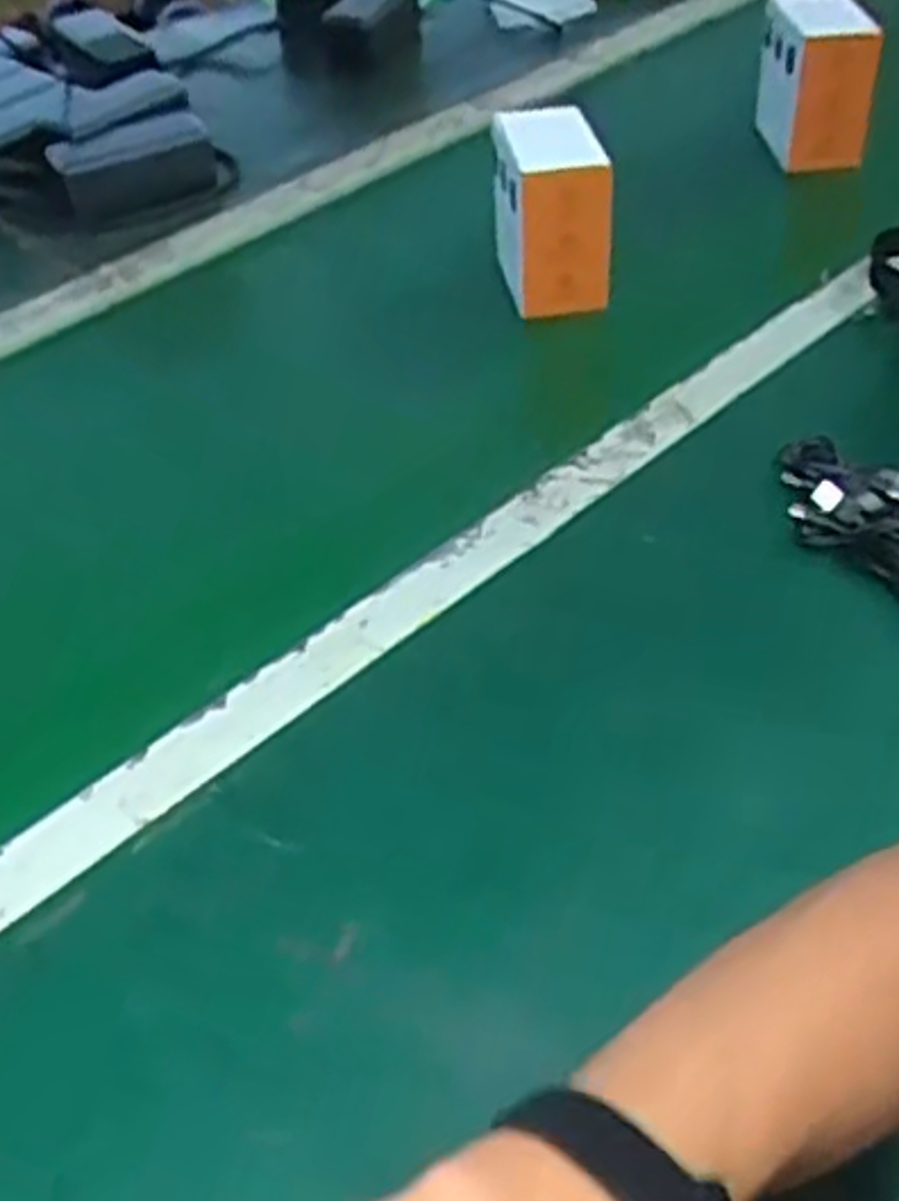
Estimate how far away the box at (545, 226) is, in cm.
96.8
